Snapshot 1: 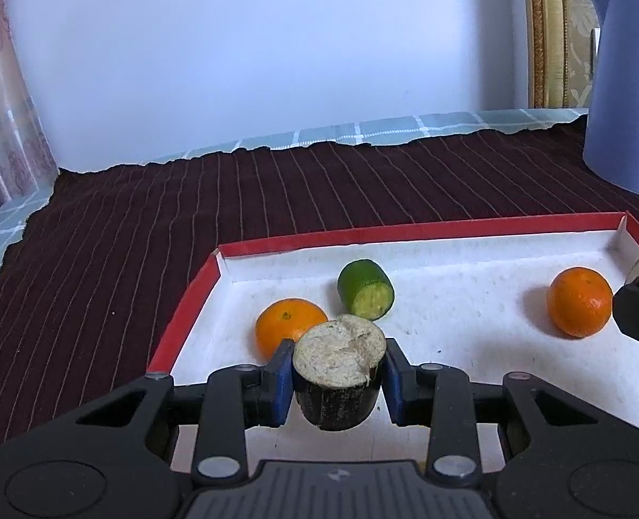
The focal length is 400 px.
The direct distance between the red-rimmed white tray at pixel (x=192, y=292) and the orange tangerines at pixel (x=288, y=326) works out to 7.4 centimetres.
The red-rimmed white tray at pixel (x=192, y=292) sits 24.6 centimetres from the camera.
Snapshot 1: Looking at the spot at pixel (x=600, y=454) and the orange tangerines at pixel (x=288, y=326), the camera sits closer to the spot at pixel (x=600, y=454).
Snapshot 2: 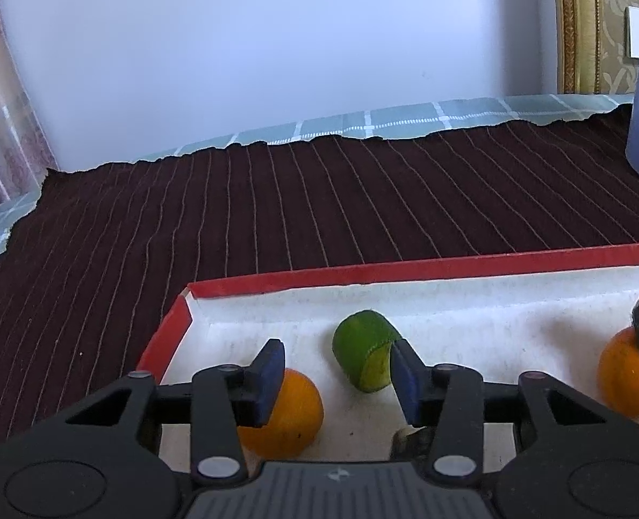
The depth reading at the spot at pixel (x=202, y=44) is 67.6 centimetres.
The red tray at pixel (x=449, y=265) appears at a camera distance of 19.8 centimetres.
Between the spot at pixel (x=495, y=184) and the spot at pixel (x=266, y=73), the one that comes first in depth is the spot at pixel (x=495, y=184).
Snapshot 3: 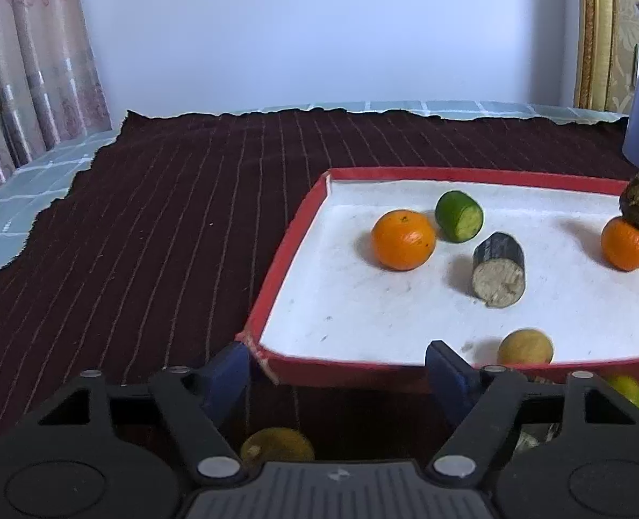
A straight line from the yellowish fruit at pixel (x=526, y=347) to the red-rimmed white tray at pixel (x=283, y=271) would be 14.1 centimetres long.
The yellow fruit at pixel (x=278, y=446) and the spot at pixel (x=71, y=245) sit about 30.1 centimetres from each other.
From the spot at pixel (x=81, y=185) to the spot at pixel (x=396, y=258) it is 42.5 centimetres.
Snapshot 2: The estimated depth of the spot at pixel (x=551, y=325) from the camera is 18.7 centimetres.
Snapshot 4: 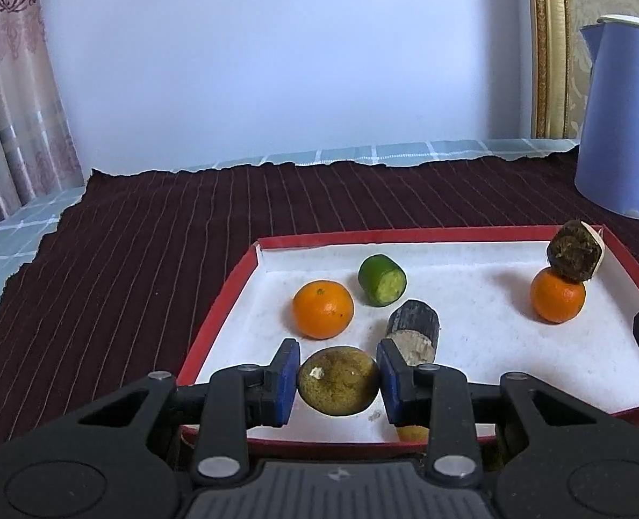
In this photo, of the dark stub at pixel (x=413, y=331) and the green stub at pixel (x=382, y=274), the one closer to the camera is the dark stub.
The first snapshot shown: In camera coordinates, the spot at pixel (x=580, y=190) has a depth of 32.8 centimetres.
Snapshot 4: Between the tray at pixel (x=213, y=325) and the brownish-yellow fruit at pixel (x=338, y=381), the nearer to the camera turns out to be the brownish-yellow fruit.
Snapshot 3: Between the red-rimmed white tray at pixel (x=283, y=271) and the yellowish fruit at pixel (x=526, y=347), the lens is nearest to the yellowish fruit.
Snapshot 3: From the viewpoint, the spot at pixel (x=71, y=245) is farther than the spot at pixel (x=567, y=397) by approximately 26.0 centimetres.
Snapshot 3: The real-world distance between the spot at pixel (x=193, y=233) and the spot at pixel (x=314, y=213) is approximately 10.9 centimetres.
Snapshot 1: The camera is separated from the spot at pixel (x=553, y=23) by 50.6 centimetres.
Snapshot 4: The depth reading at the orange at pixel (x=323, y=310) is 26.3 centimetres.
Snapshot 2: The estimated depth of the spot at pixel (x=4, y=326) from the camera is 28.6 centimetres.
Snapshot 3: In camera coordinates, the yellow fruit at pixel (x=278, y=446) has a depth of 15.3 centimetres.
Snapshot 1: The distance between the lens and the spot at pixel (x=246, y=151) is 51.7 centimetres.
